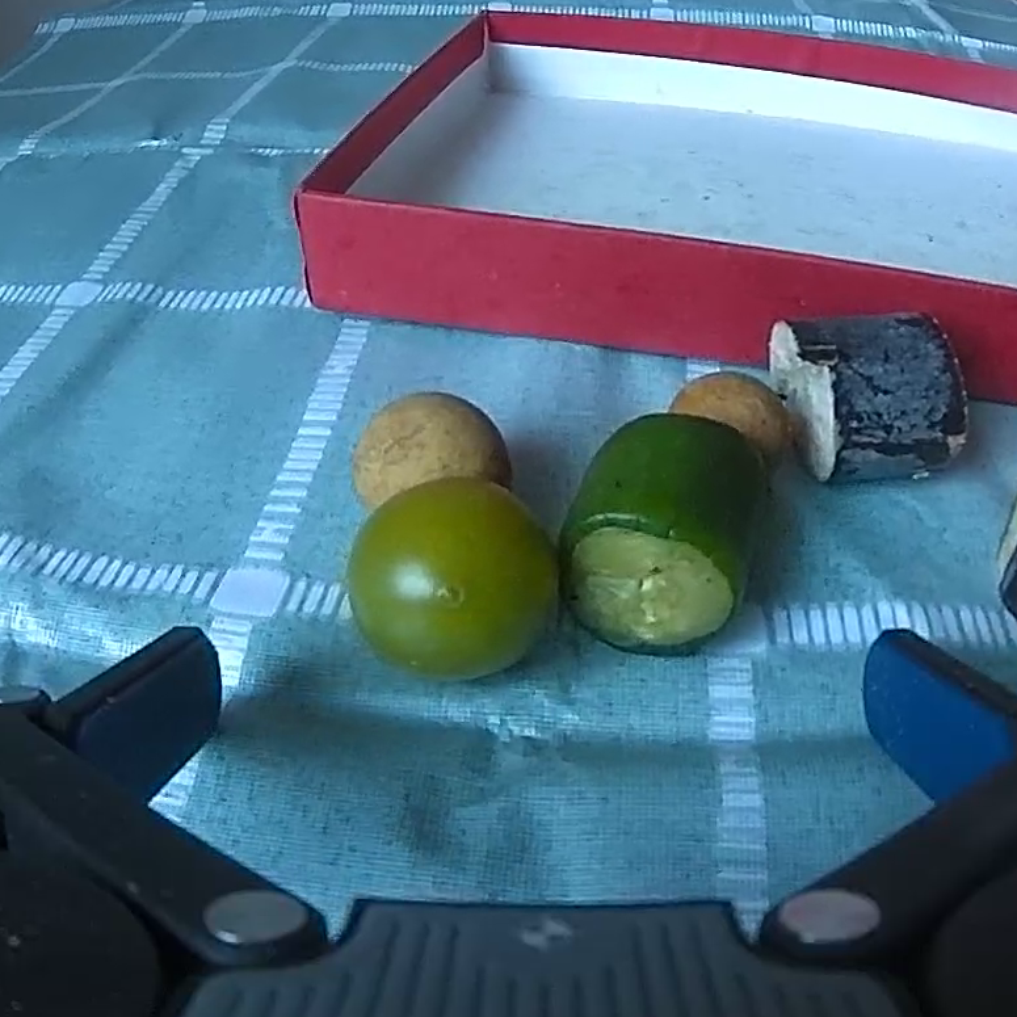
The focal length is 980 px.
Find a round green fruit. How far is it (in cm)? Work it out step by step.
Position in the image: (452, 571)
Edge pixels: (347, 579), (557, 579)
Span in the image = 557 - 347 = 210 px
Actual span ≈ 3.3 cm
Depth = focal length * actual span / span in the image = 980 * 3.3 / 210 = 15.4 cm
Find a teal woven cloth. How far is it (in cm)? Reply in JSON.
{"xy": [29, 404], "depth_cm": 22.2}
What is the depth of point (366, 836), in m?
0.135
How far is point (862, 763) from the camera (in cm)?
14.6
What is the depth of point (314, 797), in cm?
14.0
